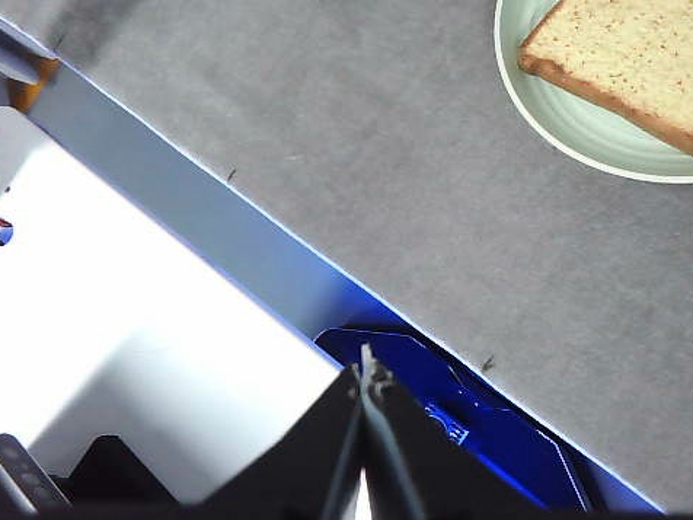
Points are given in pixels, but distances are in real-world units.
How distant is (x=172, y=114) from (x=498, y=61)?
244 millimetres

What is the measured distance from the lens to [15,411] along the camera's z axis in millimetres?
489

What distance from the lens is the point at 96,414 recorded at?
1.519 feet

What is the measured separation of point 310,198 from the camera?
42.5cm

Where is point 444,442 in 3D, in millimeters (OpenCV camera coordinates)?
(14, 27, 96)

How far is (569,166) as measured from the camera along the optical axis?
36.6cm

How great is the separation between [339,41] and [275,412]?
24.8 cm

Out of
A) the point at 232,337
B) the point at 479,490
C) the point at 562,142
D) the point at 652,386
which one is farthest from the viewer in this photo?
the point at 232,337

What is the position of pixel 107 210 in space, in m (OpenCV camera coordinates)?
(-0.177, -0.037, 0.492)

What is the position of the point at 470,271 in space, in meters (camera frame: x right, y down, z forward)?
(0.071, 0.007, 0.374)

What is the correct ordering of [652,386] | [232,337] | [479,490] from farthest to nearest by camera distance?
[232,337], [652,386], [479,490]

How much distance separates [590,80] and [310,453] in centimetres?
31.3

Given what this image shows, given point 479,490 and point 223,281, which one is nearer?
point 479,490

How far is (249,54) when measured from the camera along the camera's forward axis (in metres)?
0.470

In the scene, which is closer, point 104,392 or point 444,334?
point 444,334

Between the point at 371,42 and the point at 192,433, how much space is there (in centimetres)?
28.1

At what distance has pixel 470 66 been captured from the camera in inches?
15.76

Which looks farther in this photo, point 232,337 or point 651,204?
point 232,337

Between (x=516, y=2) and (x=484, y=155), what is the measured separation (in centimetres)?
8.9

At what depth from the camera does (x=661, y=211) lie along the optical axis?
0.342m

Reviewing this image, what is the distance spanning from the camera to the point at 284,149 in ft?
1.446

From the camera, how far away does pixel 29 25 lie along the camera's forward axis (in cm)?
56.7
